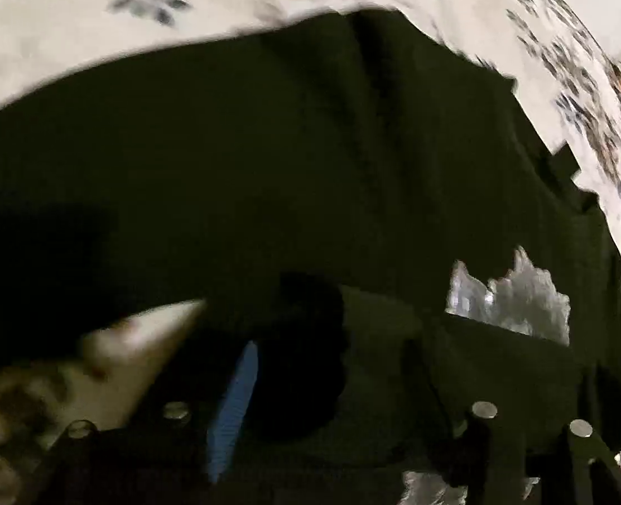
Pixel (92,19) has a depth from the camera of 14.8 cm.
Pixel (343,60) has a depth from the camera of 19.4 cm.
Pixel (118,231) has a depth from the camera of 13.6 cm.
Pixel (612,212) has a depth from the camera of 35.7 cm.
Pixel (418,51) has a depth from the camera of 22.2 cm.
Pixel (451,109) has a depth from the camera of 22.6 cm.
